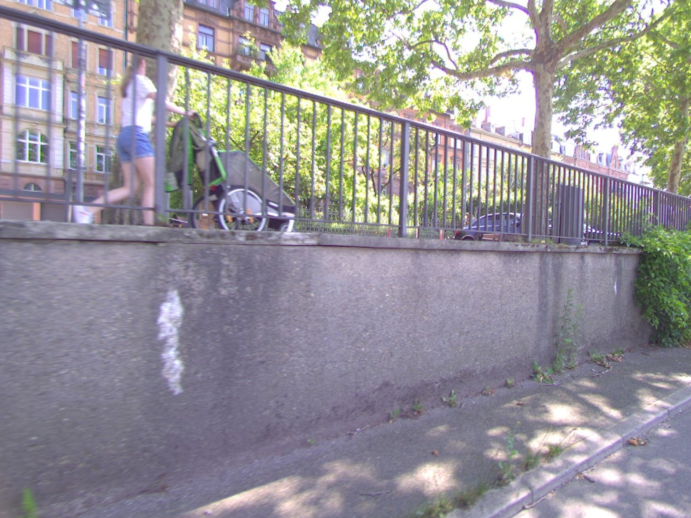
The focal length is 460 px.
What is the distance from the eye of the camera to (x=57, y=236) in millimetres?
2336

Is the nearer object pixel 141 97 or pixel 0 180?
pixel 0 180

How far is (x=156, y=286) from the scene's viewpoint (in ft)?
8.66

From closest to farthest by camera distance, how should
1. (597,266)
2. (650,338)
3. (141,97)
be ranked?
(141,97), (597,266), (650,338)

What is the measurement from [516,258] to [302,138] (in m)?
2.71

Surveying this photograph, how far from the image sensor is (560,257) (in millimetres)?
5251

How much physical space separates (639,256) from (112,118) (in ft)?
22.9

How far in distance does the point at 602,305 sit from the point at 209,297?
5.26 m

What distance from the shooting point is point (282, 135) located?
327 centimetres

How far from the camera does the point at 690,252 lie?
650 centimetres

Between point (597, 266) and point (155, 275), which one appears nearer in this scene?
point (155, 275)

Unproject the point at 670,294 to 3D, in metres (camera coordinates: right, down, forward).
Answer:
(4.66, 0.50, 6.27)

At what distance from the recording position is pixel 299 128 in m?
3.37

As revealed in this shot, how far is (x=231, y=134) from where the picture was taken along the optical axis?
3.04 metres

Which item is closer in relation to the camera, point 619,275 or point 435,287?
point 435,287

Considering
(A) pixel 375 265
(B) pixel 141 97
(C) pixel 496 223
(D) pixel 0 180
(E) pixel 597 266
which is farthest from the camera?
(E) pixel 597 266

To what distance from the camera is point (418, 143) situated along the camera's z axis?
13.3 ft

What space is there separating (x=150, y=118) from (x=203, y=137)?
0.51 metres

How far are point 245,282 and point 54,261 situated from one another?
1.00 m

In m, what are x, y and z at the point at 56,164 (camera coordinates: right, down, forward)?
(-1.47, -0.47, 2.45)

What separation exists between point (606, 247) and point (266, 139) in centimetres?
483

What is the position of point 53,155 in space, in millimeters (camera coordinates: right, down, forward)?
(-1498, -517, 2463)

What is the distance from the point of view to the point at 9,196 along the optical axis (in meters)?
2.36
